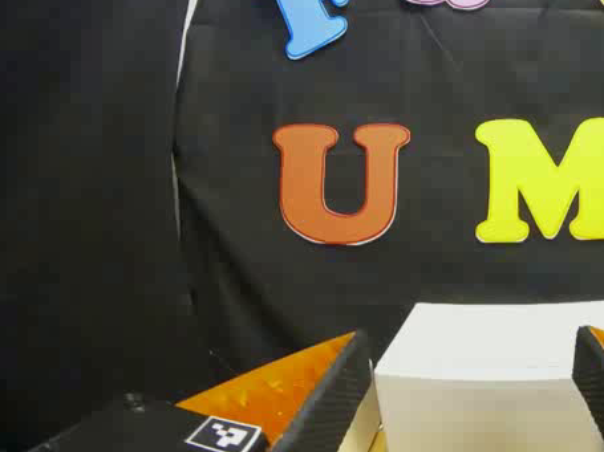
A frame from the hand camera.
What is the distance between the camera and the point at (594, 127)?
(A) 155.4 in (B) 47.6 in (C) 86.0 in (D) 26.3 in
D
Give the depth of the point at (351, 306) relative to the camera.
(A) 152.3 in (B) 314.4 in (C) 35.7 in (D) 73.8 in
C
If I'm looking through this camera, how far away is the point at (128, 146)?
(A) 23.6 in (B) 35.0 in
B
